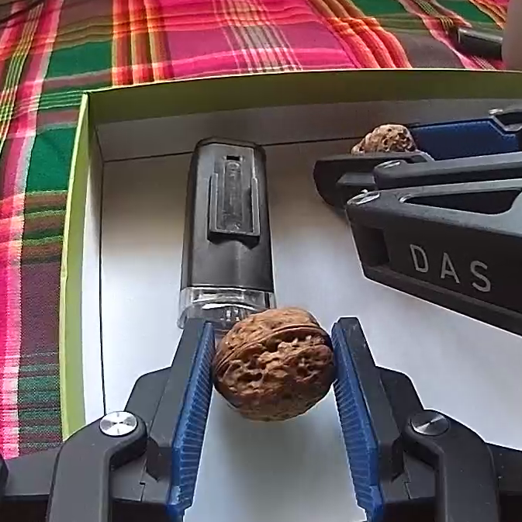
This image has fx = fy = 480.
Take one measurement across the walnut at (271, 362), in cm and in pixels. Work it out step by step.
True size: about 2.6 cm
Endpoints: (258, 312), (287, 419)
Apparent size = sqrt((287 - 258)^2 + (419 - 312)^2) = 111 px
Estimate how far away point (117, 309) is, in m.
0.14
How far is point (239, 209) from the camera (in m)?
0.14
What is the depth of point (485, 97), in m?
0.19
